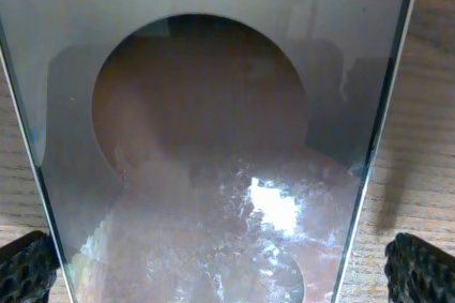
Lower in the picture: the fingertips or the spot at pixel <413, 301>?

the spot at pixel <413, 301>

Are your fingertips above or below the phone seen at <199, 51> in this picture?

below

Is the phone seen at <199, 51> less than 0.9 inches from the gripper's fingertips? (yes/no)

no

